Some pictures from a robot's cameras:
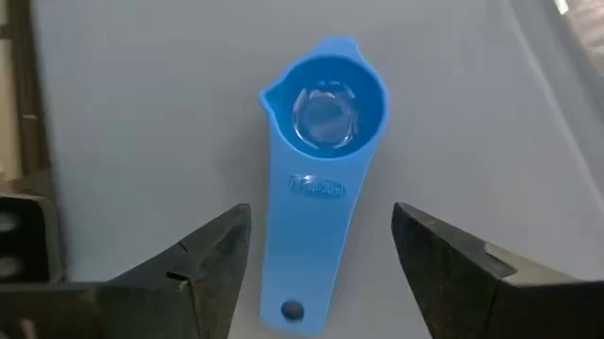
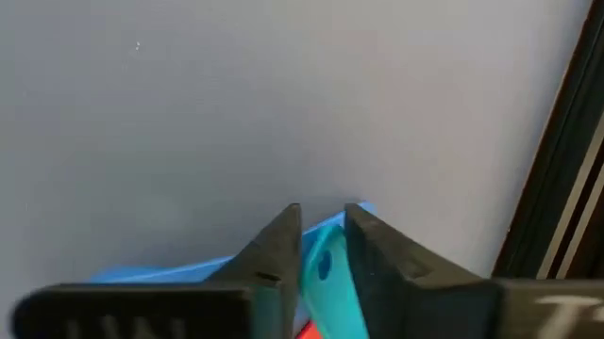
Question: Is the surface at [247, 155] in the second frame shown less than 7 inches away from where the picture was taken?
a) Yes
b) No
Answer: a)

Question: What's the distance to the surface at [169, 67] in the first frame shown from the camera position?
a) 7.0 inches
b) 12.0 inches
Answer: a)

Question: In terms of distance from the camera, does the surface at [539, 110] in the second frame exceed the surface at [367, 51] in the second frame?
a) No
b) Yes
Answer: b)

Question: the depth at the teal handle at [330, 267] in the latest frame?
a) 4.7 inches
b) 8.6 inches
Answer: a)

